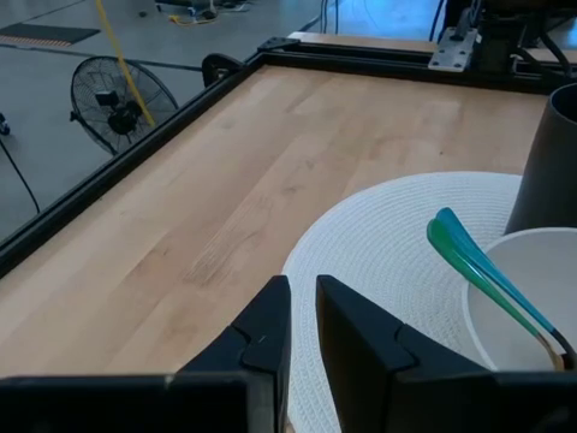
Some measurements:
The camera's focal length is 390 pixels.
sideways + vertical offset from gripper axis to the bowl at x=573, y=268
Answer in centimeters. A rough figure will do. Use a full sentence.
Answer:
Aligning the claw with the bowl at x=573, y=268 in the gripper frame takes 19cm right and 6cm down.
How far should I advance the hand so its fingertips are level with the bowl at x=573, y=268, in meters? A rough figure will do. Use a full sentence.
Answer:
The remaining forward travel before the fingers are even with the bowl at x=573, y=268 is 0.13m.
